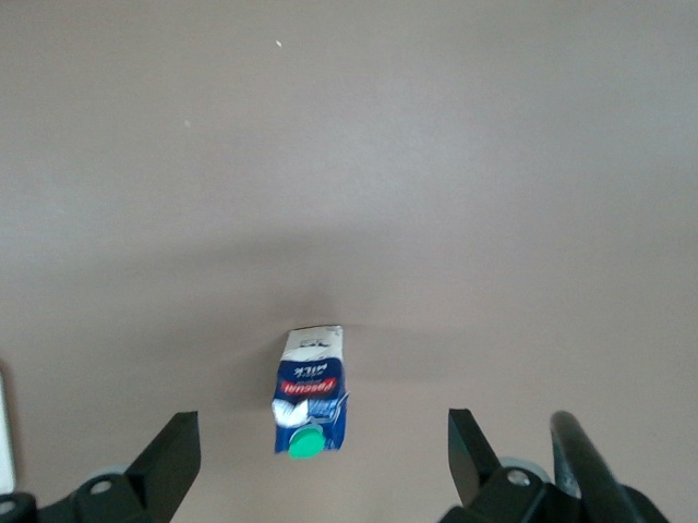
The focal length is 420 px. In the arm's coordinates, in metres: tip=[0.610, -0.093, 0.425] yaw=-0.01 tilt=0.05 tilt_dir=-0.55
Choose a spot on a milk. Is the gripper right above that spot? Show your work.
Milk: at (311, 392)
Where the gripper would land: (328, 264)
Error right in the image ≈ -0.014 m
Error up in the image ≈ -0.075 m
Image right, in the arm's axes = (cos(yaw), sin(yaw)) = (cos(-0.01), sin(-0.01)) = (1.000, -0.010)
Image up, in the arm's axes = (-sin(yaw), cos(yaw)) = (0.010, 1.000)
Move = error right × image right + error up × image up = -0.014 × (1.000, -0.010) + (-0.075) × (0.010, 1.000) = (-0.015, -0.075) m
New position = tip + move = (0.610, -0.093) + (-0.015, -0.075) = (0.595, -0.168) m
Distance to move = √((-0.015)² + (-0.075)²) = 0.076 m
Lined up (within 0.02 m)? 0.076 ≥ 0.02, so no
